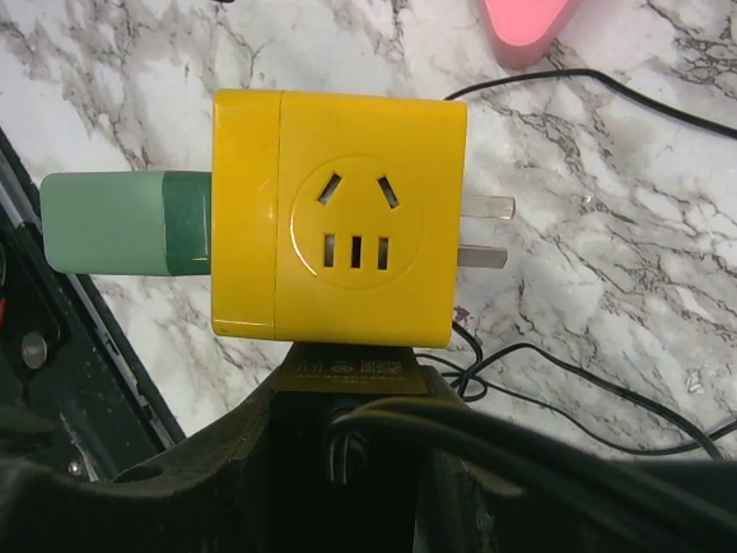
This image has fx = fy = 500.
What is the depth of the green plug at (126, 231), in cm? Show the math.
Real size ≈ 2.5 cm
Edges: (126, 172), (126, 274)
Apparent size = 274 - 172 = 102 px
Distance from the camera = focal length × real size / apparent size = 500 × 2.5 / 102 = 12.3 cm
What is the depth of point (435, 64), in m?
0.275
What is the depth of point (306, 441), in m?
0.092
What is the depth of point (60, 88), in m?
0.393
